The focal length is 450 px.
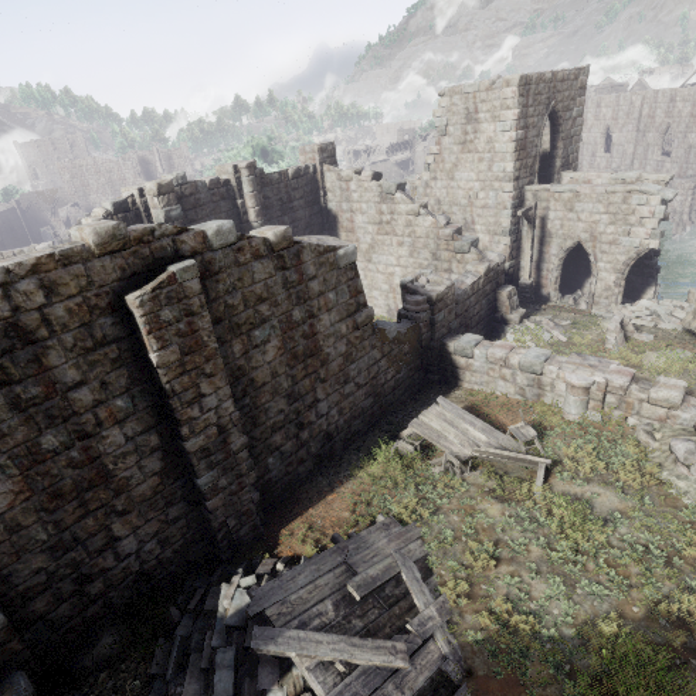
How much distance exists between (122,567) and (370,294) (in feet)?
57.9

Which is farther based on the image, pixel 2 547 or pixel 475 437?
pixel 475 437

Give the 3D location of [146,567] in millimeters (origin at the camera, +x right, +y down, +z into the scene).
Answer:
(-4268, 4666, 9247)

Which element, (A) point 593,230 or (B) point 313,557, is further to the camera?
(A) point 593,230

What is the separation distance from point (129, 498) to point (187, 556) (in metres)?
2.36

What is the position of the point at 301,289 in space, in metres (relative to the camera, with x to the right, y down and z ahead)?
(-1.14, -1.36, 10.95)

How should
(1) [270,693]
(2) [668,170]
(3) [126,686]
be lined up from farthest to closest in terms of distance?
(2) [668,170]
(3) [126,686]
(1) [270,693]

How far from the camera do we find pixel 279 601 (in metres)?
7.48

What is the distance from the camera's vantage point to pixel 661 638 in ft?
24.3

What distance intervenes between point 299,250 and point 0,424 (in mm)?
6671

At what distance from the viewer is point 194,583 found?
31.5 feet

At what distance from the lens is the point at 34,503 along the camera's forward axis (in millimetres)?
7344

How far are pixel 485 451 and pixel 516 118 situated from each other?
15.7 metres

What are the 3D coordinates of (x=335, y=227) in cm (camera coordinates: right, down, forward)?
(-69, -612, 2371)

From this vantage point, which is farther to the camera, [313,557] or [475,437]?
[475,437]

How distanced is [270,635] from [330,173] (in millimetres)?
20366

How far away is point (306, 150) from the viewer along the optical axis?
22665 millimetres

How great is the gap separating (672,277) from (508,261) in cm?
1717

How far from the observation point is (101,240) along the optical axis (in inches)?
287

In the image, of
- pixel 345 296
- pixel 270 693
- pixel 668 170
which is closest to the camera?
pixel 270 693

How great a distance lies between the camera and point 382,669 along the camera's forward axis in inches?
272

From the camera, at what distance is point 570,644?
7537 mm

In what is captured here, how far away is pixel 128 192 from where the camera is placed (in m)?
16.8
